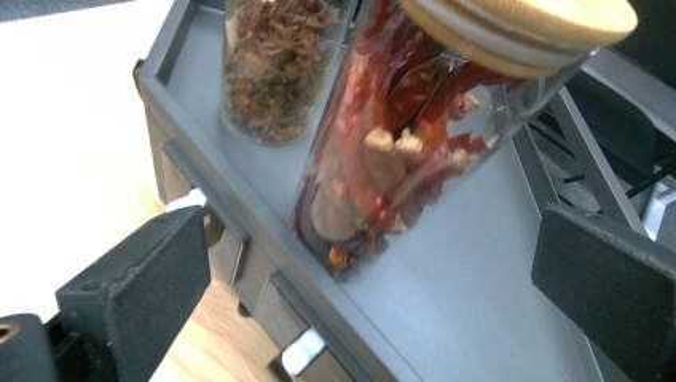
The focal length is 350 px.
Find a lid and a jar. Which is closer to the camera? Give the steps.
Lid: pixel (525, 37), depth ~ 8.1 cm
Jar: pixel (284, 34), depth ~ 16.9 cm
Compare the depths: 8.1 < 16.9
Closer to the camera: lid
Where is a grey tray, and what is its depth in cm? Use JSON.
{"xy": [444, 317], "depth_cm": 19.9}
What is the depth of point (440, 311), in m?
0.201
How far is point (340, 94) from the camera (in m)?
0.126
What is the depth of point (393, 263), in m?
0.209
